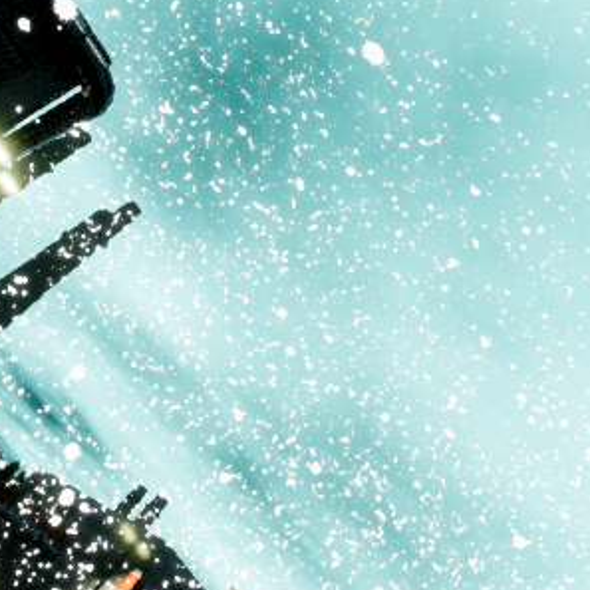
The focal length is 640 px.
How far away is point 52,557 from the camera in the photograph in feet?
159

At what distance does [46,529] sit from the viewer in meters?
52.0

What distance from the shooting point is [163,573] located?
142ft

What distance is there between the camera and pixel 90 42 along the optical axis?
706 inches

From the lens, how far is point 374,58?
313cm

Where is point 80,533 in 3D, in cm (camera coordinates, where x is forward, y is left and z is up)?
(4935, 1543, -1614)

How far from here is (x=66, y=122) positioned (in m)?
20.6

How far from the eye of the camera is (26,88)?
17.9 m

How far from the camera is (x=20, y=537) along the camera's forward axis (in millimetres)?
50817

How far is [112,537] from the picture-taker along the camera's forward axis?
154 ft
